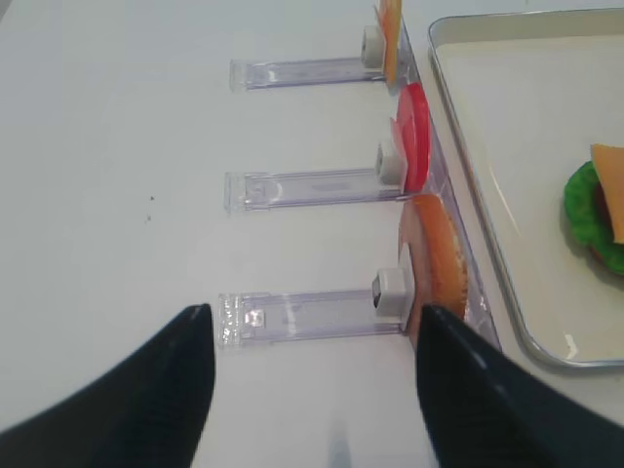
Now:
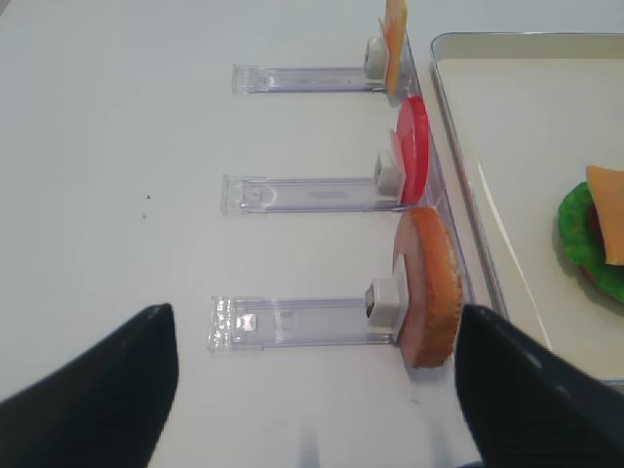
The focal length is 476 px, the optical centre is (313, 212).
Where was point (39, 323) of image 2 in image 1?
[50, 328]
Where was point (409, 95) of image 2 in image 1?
[407, 82]
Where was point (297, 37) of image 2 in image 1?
[294, 30]
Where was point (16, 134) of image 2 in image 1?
[18, 142]
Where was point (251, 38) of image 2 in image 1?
[247, 34]
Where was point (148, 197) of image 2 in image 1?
[152, 199]
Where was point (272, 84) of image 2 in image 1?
[272, 79]
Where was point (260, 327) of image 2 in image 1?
[268, 322]
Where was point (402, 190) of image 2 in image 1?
[404, 179]
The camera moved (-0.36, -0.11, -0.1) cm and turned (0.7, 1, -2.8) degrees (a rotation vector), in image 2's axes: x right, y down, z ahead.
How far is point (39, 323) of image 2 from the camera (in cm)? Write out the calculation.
In image 1: (50, 328)
Lens distortion: small
Corrected for the turn = (50, 328) rotated by (-0.7, -1, 2.8) degrees = (33, 322)
Parallax in x = 33 − 39 = -6 px, too small to triangulate
Depth ≈ 33.0 cm
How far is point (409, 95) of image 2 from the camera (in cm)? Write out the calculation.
In image 1: (407, 82)
Lens distortion: small
Corrected for the turn = (407, 82) rotated by (-0.7, -1, 2.8) degrees = (404, 93)
Parallax in x = 404 − 409 = -5 px, too small to triangulate
Depth ≈ 47.3 cm
